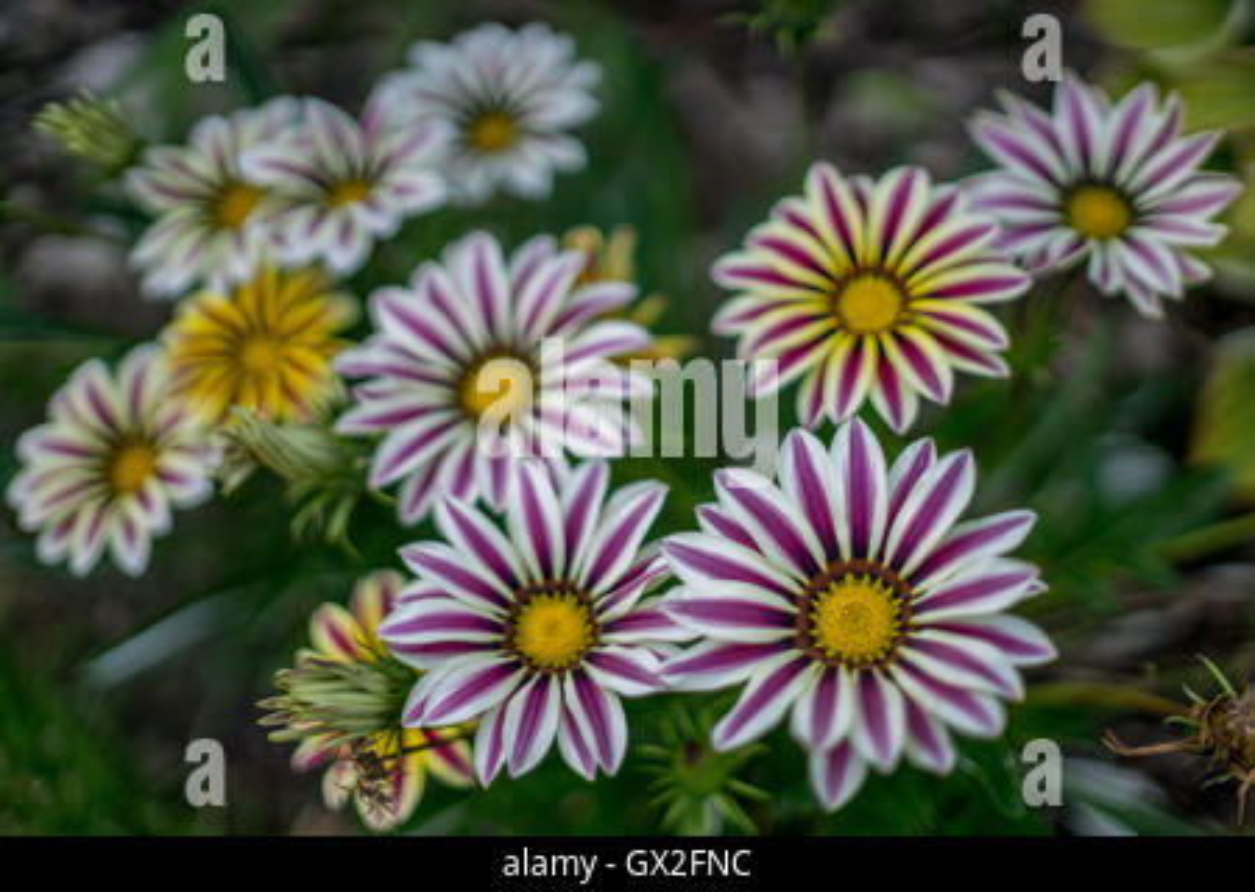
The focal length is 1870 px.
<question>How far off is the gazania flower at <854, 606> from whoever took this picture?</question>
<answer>About 345 mm from the camera.</answer>
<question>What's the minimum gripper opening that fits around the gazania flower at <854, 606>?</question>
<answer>Around 73 mm across.</answer>
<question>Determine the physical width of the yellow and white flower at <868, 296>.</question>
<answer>Roughly 67 mm.</answer>
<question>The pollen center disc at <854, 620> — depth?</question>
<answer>It's about 344 mm away.</answer>
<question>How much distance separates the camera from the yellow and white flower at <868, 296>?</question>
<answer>It's about 404 mm away.</answer>
